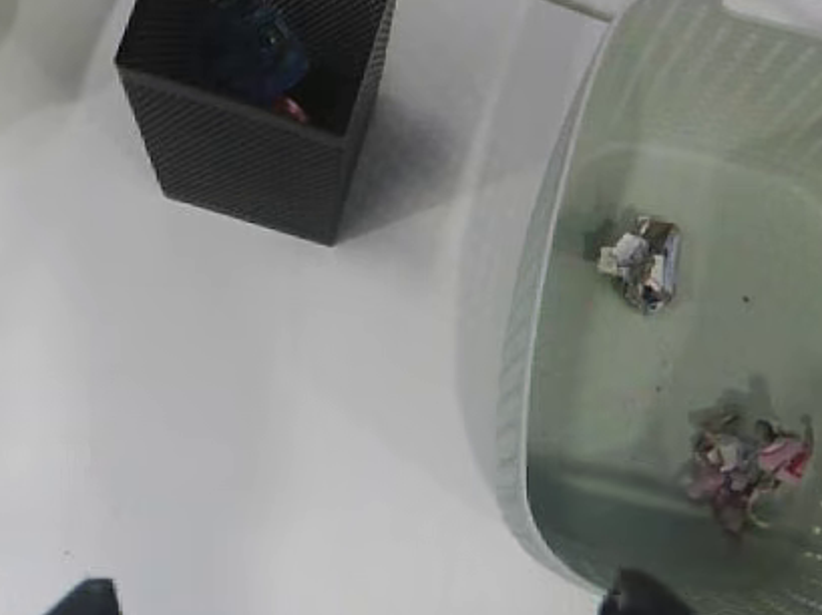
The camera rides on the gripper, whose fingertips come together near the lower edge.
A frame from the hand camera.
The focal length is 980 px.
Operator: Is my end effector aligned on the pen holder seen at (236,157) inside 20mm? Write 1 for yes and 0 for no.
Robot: 0
